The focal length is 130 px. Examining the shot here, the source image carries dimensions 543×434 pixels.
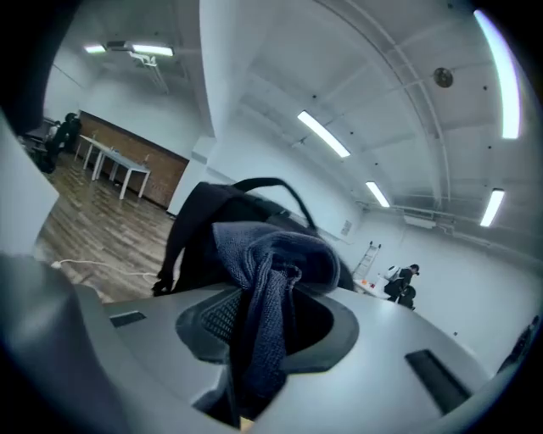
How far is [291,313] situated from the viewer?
0.262ft

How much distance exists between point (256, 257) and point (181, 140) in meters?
3.656

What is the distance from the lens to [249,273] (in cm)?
8.9

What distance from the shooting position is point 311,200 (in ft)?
12.360

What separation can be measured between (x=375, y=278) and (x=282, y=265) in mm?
4902

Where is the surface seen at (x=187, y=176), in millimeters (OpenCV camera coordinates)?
(-1921, -907, 2662)

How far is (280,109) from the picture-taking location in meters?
2.365

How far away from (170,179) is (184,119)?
1507mm

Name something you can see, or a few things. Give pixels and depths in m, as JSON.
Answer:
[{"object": "backpack", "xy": [199, 229], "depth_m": 0.172}, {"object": "cloth", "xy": [271, 272], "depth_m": 0.094}]

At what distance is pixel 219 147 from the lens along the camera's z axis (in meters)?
2.769

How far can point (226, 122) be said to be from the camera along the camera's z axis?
2583 mm

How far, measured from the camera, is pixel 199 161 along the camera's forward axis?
8.835 ft

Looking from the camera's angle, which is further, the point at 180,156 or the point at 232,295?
the point at 180,156

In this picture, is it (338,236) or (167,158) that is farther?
(338,236)

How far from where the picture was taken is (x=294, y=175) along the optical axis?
11.355 ft

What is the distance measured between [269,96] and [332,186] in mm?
3086

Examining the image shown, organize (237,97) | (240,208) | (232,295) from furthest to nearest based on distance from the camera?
(237,97)
(240,208)
(232,295)

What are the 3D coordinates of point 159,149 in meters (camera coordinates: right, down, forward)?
(-2.680, -1.619, 2.390)
